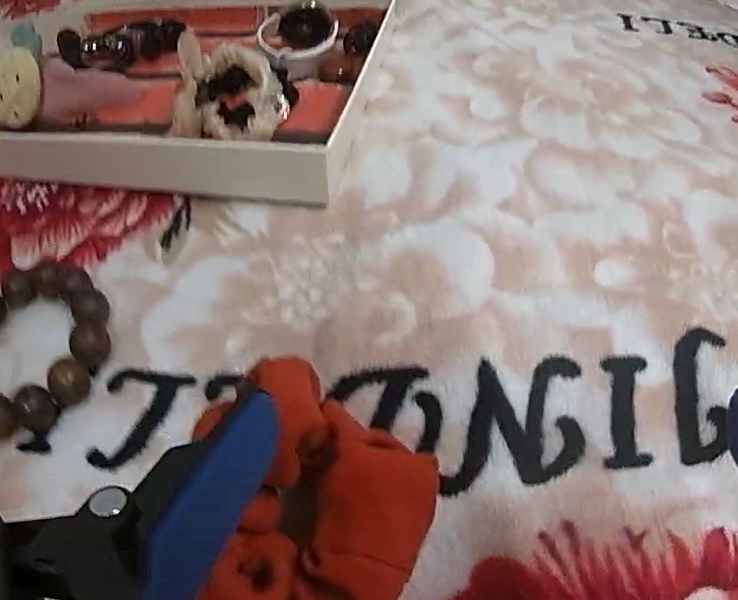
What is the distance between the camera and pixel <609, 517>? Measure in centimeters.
15.6 centimeters
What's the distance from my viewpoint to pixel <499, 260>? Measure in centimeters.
23.9 centimeters
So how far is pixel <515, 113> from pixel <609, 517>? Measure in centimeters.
25.5 centimeters
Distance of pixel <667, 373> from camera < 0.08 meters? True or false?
false
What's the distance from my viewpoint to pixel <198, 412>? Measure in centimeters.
20.2 centimeters
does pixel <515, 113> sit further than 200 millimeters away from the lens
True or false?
true
